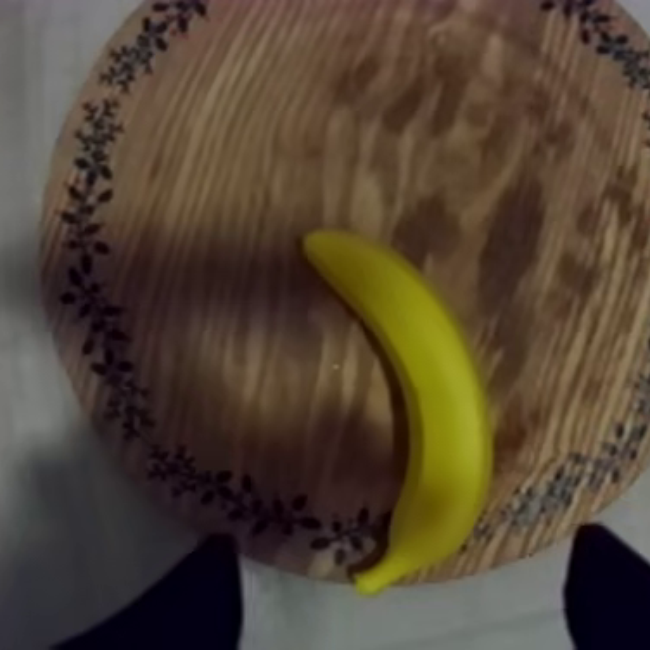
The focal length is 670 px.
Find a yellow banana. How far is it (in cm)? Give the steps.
Position in the image: (375, 280)
Opposite edges: (383, 245), (432, 565)
Apparent span = √((432 − 383)² + (565 − 245)²) = 324 px
Real span ≈ 14.0 cm
Distance from the camera = focal length × real span / apparent span = 670 × 14.0 / 324 = 29.0 cm
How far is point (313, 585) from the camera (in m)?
0.30
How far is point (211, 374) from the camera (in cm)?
29.8
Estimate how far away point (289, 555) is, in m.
0.29
